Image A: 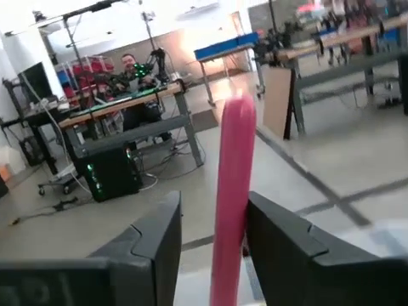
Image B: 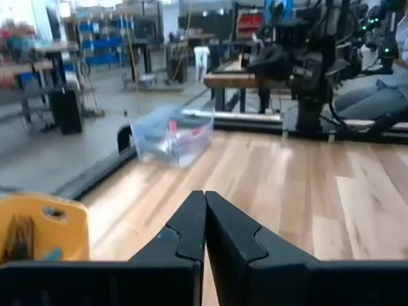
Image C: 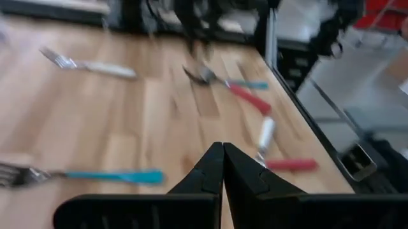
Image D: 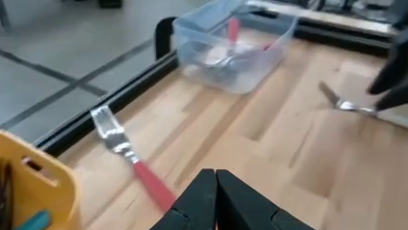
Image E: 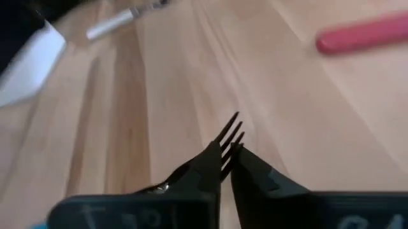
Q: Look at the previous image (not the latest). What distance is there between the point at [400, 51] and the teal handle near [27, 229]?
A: That's roughly 46 cm.
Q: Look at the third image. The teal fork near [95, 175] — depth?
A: I'd say 25 cm.
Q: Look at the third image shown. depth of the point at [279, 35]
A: The depth is 67 cm.
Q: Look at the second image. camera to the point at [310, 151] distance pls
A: It's 64 cm away.
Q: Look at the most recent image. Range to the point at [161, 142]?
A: 16 cm from the camera.
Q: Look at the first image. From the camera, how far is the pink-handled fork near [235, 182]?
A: The pink-handled fork near [235, 182] sits about 9 cm away.
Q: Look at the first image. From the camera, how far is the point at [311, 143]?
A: Close to 271 cm.
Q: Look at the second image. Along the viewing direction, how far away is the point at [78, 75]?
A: I'd say 474 cm.
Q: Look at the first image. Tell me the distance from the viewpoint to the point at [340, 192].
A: It's roughly 185 cm from the lens.
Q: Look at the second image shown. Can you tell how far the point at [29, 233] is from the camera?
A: About 33 cm.
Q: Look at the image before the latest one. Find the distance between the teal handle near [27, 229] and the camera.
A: Depth: 25 cm.
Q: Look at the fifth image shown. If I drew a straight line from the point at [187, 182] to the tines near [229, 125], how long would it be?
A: Approximately 8 cm.
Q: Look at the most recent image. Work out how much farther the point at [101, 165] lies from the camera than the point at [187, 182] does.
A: Looks like 11 cm.
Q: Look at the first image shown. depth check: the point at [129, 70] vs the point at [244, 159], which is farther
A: The point at [129, 70], I'd say.
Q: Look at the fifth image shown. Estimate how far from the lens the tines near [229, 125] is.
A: That's 14 cm.
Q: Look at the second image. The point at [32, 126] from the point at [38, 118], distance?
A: I get 17 cm.
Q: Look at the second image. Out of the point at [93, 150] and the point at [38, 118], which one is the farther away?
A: The point at [38, 118] lies farther out.
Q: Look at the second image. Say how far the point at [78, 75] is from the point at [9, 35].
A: Roughly 122 cm.
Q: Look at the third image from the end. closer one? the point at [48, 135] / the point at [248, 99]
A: Closer: the point at [48, 135]
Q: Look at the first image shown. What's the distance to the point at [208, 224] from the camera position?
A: 190 cm.
